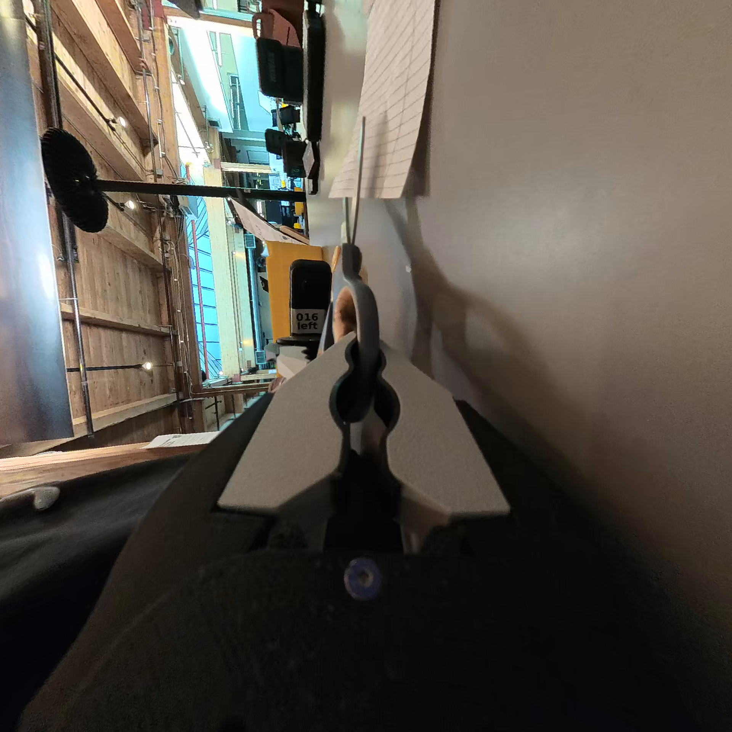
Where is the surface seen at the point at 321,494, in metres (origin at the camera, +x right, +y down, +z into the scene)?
(-0.010, 0.029, 0.069)

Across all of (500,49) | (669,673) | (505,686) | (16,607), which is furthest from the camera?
(16,607)

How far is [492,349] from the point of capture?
0.114 m

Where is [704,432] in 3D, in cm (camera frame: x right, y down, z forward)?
(6.2, 1.2, 5.6)

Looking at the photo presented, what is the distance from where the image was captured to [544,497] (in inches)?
2.62

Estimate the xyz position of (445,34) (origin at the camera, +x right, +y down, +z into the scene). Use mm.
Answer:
(33, -137, 127)

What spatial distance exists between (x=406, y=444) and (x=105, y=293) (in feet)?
18.418

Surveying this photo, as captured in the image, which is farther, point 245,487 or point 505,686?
point 245,487

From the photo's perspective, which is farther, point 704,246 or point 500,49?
point 500,49

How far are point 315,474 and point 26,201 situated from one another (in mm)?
2908

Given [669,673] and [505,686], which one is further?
[669,673]

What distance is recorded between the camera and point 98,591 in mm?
172

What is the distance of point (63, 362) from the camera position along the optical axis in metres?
1.913

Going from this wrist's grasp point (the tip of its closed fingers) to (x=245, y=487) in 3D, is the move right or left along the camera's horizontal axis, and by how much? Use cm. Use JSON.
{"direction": "left", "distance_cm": 2.7}

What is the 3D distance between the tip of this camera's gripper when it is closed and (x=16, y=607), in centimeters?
22.3

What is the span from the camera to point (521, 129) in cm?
9.2

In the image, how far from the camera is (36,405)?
1.868m

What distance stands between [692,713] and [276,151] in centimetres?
90.5

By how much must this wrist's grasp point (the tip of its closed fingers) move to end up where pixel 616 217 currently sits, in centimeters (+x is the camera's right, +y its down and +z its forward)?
(5.6, -1.9, -8.4)

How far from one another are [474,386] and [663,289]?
0.072 m

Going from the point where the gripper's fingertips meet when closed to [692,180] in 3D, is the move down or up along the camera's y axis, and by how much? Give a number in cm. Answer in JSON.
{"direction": "up", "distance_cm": 1.9}

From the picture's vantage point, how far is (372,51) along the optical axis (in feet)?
0.709

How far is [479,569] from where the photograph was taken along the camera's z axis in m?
0.051

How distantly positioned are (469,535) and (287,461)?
0.140 feet

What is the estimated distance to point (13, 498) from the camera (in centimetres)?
23.9

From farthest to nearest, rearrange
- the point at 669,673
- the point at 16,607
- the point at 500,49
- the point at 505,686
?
the point at 16,607, the point at 500,49, the point at 669,673, the point at 505,686
